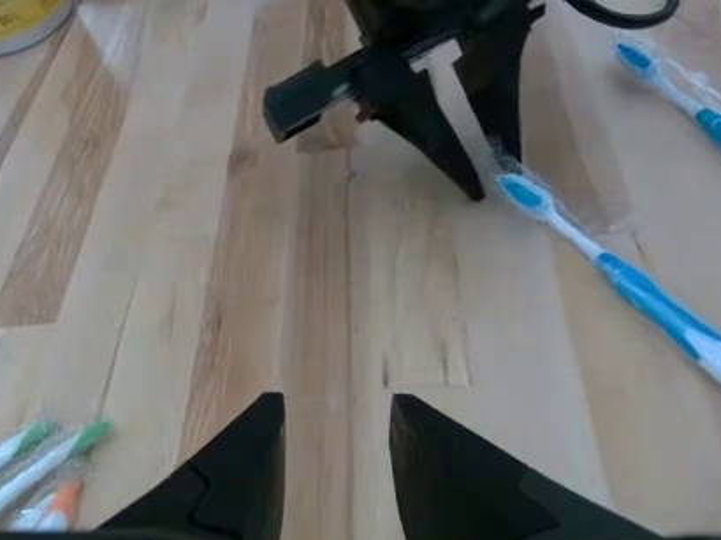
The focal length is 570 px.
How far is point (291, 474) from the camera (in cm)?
24.2
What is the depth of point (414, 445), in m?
0.087
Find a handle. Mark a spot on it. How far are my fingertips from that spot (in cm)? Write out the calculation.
Where the fingertips would meet: at (339, 415), depth ≈ 10.9 cm
Handle: at (628, 280), depth ≈ 25.2 cm
Ahead = object depth - fingertip depth = 25.2 - 10.9 = 14.3 cm
Right of the fingertips ≈ 14.3 cm
Down from the fingertips ≈ -3.5 cm
Straight-line distance = √(ahead² + right² + down²) = √(14.3² + 14.3² + (-3.5)²) = 20.5 cm
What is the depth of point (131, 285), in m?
0.321
